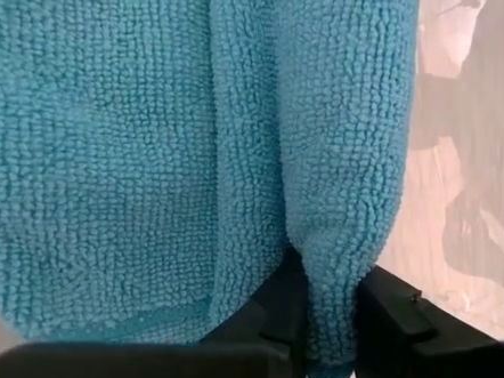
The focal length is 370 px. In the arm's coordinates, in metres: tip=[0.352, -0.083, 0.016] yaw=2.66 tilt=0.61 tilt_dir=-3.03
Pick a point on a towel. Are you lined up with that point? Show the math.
Towel: pixel (331, 299)
Going straight down, the gripper lands at: (289, 262)
Gap right in the picture ≈ -0.015 m (measured in the arm's xy plane; from this camera angle, the point appears right of the landing spot)
Gap up in the picture ≈ 0.000 m
Picture right, in the arm's axes = (cos(yaw), sin(yaw)) = (cos(2.66), sin(2.66)) = (-0.886, 0.463)
Picture up, in the arm's axes = (-sin(yaw), cos(yaw)) = (-0.463, -0.886)
Move = gap right * picture right + gap up * picture up = -0.015 * (-0.886, 0.463) + 0.000 * (-0.463, -0.886) = (0.013, -0.007) m
Target = tip + move = (0.352, -0.083) + (0.013, -0.007) = (0.365, -0.090) m
Length of the move = sqrt(0.013^2 + (-0.007)^2) = 0.015 m
Lined up (within 0.02 m)? 0.015 < 0.02, so yes
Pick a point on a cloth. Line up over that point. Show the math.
Cloth: pixel (330, 331)
Going straight down, the gripper lands at: (289, 262)
Gap right in the picture ≈ -0.014 m (measured in the arm's xy plane; from this camera angle, the point appears right of the landing spot)
Gap up in the picture ≈ -0.007 m
Picture right, in the arm's axes = (cos(yaw), sin(yaw)) = (cos(2.66), sin(2.66)) = (-0.886, 0.463)
Picture up, in the arm's axes = (-sin(yaw), cos(yaw)) = (-0.463, -0.886)
Move = gap right * picture right + gap up * picture up = -0.014 * (-0.886, 0.463) + (-0.007) * (-0.463, -0.886) = (0.016, 0.000) m
Target = tip + move = (0.352, -0.083) + (0.016, 0.000) = (0.368, -0.083) m
Length of the move = sqrt(0.016^2 + 0.000^2) = 0.016 m
Lined up before the move (within 0.02 m)? 0.016 < 0.02, so yes
